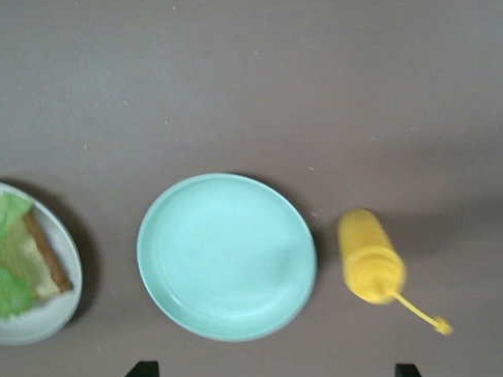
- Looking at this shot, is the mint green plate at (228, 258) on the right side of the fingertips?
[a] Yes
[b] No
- [b]
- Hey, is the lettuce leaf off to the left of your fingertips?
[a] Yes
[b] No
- [a]
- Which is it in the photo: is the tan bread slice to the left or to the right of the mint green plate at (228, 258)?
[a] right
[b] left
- [b]
